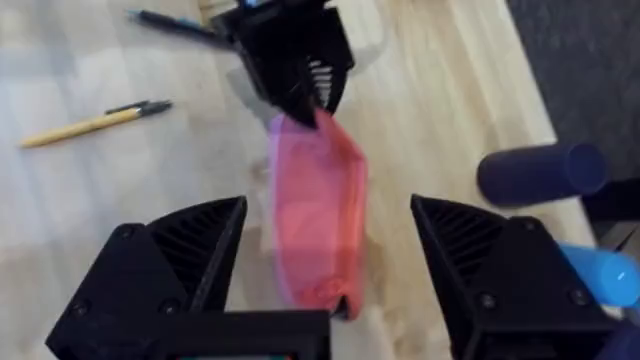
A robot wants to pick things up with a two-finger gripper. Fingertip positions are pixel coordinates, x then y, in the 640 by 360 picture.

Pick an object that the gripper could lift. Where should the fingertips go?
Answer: [[546, 134], [563, 210]]

